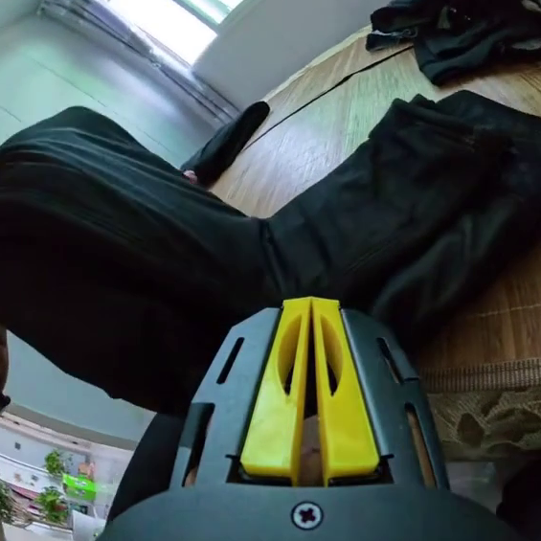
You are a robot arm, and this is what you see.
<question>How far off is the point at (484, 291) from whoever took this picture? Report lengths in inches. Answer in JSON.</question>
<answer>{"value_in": 6.6}</answer>
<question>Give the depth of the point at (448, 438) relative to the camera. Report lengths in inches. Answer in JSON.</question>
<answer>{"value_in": 6.6}</answer>
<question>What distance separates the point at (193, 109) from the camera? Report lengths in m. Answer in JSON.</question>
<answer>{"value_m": 2.790}</answer>
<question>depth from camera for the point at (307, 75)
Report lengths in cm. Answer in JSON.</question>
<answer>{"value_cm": 125.5}</answer>
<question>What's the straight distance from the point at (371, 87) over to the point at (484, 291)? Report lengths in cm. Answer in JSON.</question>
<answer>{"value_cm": 62.7}</answer>
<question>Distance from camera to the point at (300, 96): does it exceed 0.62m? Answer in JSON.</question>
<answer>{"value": true}</answer>
